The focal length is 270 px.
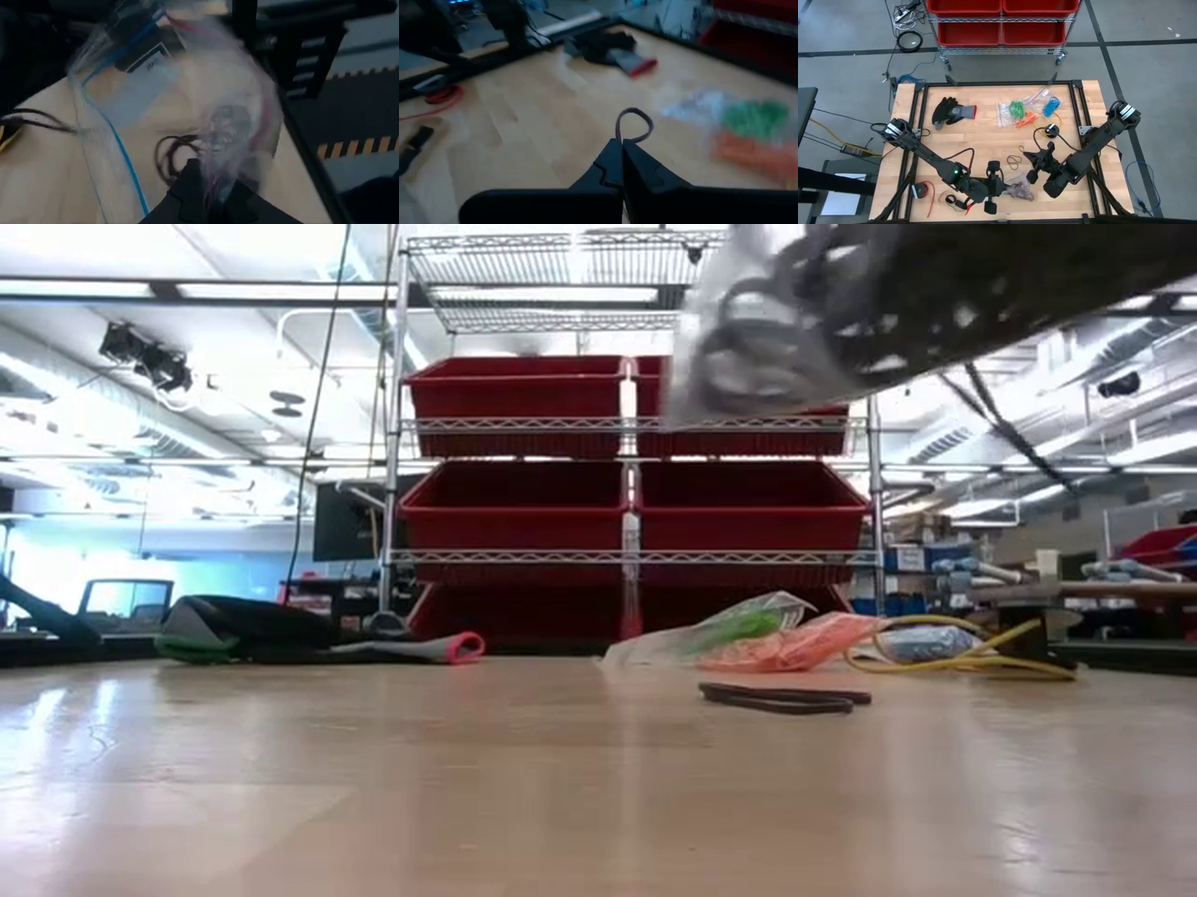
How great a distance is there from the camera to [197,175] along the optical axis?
3.50 inches

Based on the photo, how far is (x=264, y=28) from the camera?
0.49 metres

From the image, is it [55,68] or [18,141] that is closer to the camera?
[55,68]

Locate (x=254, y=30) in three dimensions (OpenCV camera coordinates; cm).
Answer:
(9.6, -14.5, 48.9)

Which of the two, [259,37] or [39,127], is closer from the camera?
[39,127]

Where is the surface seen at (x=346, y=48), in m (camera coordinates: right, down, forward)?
(0.838, -0.361, 1.597)

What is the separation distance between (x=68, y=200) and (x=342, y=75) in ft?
4.79

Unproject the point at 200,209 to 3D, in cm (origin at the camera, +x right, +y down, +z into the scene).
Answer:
(0.0, 2.4, 6.5)

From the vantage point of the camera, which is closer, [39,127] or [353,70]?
[39,127]

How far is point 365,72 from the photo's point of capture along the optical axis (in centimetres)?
144.1

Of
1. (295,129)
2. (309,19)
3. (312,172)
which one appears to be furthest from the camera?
(309,19)

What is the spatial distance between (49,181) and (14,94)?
0.20m

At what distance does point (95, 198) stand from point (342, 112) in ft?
3.99

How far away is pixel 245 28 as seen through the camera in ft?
1.60

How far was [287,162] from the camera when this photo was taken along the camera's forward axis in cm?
31.7

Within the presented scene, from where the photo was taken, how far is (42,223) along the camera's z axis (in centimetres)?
28.8

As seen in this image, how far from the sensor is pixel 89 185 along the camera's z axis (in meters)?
0.32

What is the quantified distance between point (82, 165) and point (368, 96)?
1.36 meters

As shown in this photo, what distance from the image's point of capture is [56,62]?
178 millimetres

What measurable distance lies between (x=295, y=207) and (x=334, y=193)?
1.73 inches

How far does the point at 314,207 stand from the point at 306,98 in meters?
0.40

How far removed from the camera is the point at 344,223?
0.26 meters

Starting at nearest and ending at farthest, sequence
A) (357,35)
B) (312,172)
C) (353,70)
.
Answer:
(312,172) < (353,70) < (357,35)
